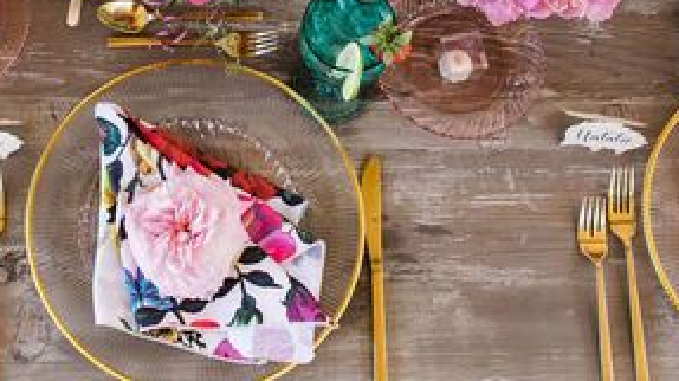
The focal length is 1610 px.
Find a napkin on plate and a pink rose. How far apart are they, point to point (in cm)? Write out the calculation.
Napkin on plate: pixel (230, 254), depth ≈ 150.9 cm
Pink rose: pixel (185, 233), depth ≈ 149.8 cm
Difference in the image plane ≈ 4.8 cm
Depth difference = 150.9 − 149.8 = 1.1 cm
Distance = √(difference in the image plane² + depth difference²) = √(4.8² + 1.1²) = 4.9 cm
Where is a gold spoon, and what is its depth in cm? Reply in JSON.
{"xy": [145, 15], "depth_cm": 168.0}
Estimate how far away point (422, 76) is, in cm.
165.5
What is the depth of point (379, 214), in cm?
163.0
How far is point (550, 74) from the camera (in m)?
1.679
